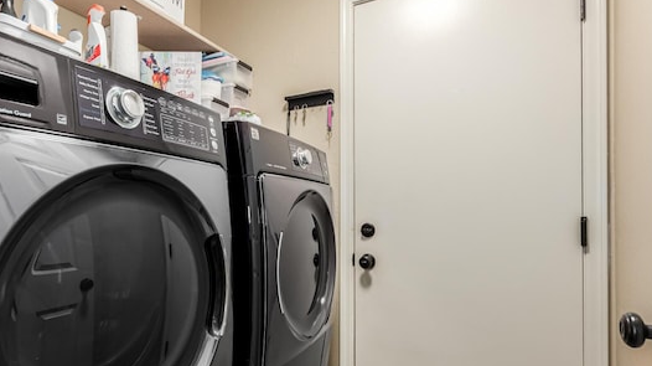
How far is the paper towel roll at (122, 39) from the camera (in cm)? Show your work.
Opposite edges: (124, 7), (125, 76)
Actual span ≈ 23.3 cm
Apparent span = √((125 − 124)² + (76 − 7)²) = 69 px
Focal length ≈ 360 px
Distance = focal length × actual span / apparent span = 360 × 23.3 / 69 = 121.6 cm
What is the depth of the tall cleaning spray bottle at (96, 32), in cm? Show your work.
Opposite edges: (96, 4), (96, 65)
Actual span ≈ 19.4 cm
Apparent span = 65 − 4 = 61 px
Distance = focal length × actual span / apparent span = 360 × 19.4 / 61 = 114.5 cm
